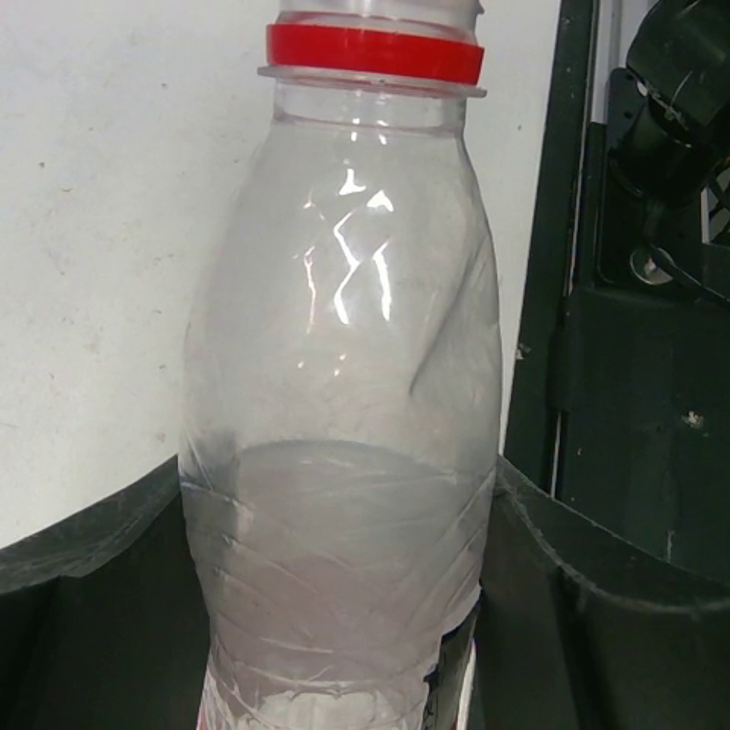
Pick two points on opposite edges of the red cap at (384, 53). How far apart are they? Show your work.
Actual span: about 2.9 cm
Endpoints: (268, 41), (481, 63)
Span in pixels = sqrt((481 - 268)^2 + (63 - 41)^2) = 214 px
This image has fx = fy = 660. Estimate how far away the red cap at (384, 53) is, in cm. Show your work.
Distance from the camera = focal length * actual span / span in pixels = 660 * 2.9 / 214 = 8.9 cm
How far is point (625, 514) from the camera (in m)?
0.373
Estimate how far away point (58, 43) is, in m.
0.494
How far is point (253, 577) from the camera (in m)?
0.098
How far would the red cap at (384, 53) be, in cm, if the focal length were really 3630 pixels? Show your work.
Distance from the camera = focal length * actual span / span in pixels = 3630 * 2.9 / 214 = 49.2 cm
